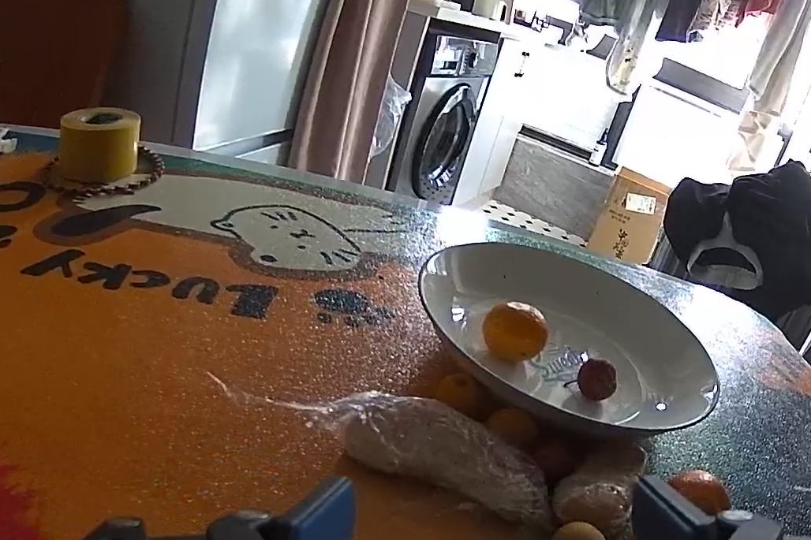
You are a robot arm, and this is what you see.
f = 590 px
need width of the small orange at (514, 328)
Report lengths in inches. I'd estimate 1.6 in.
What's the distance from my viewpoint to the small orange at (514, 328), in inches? Its depth is about 13.8 in.
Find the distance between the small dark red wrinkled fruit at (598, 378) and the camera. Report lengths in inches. Its depth is about 13.8 in.
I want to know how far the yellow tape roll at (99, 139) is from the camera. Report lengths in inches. I'd estimate 15.5 in.
